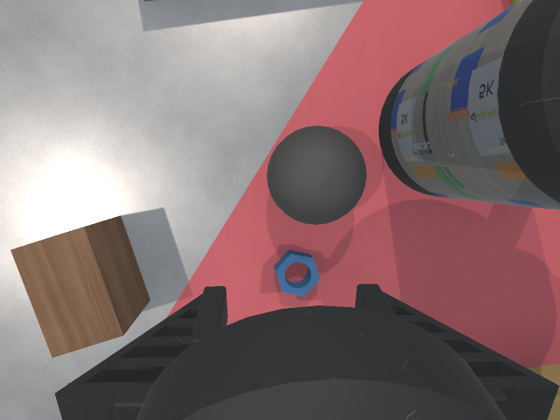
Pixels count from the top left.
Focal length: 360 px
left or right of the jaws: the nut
right
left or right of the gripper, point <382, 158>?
right
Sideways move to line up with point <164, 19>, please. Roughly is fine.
left by 6 centimeters
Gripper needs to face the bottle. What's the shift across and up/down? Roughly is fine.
right by 5 centimeters, then up by 7 centimeters
